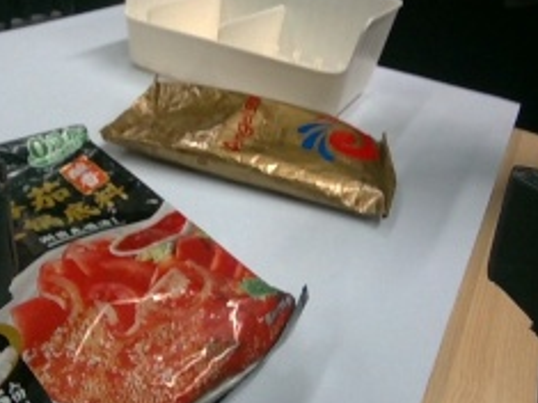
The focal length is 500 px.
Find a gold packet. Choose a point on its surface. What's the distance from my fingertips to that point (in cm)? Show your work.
Where the fingertips would meet: pixel (248, 198), depth ~ 11.4 cm
Gold packet: pixel (264, 143), depth ~ 33.4 cm
Forward = object depth - fingertip depth = 33.4 - 11.4 = 22.0 cm
Right of the fingertips ~ 2.9 cm
Down from the fingertips ~ -2.2 cm
Total distance = sqrt(forward**2 + right**2 + down**2) = sqrt(22.0**2 + 2.9**2 + (-2.2)**2) = 22.3 cm
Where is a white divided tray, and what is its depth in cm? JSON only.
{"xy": [243, 28], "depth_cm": 45.3}
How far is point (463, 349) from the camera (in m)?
0.256
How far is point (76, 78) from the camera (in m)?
0.456
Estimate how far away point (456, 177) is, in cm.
37.1
